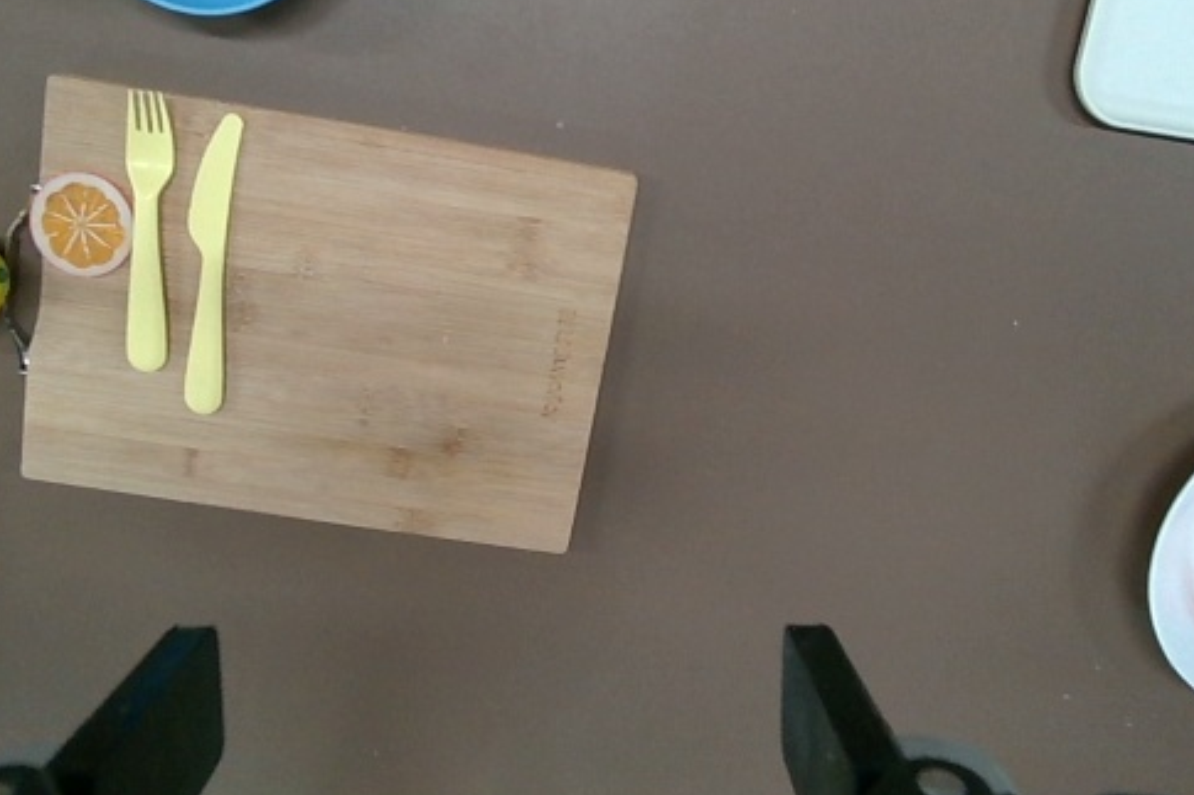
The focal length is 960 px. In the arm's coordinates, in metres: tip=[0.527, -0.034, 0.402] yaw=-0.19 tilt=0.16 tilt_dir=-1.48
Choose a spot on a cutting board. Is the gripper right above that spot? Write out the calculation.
Cutting board: pixel (422, 286)
Spot straight below the gripper: (516, 233)
Error right in the image ≈ -0.055 m
Error up in the image ≈ -0.030 m
Image right, in the arm's axes = (cos(yaw), sin(yaw)) = (cos(-0.19), sin(-0.19)) = (0.982, -0.189)
Image up, in the arm's axes = (-sin(yaw), cos(yaw)) = (0.189, 0.982)
Move = error right × image right + error up × image up = -0.055 × (0.982, -0.189) + (-0.030) × (0.189, 0.982) = (-0.060, -0.019) m
Target = tip + move = (0.527, -0.034) + (-0.060, -0.019) = (0.467, -0.053) m
Length of the move = √((-0.060)² + (-0.019)²) = 0.063 m
Lined up (within 0.02 m)? 0.063 ≥ 0.02, so no
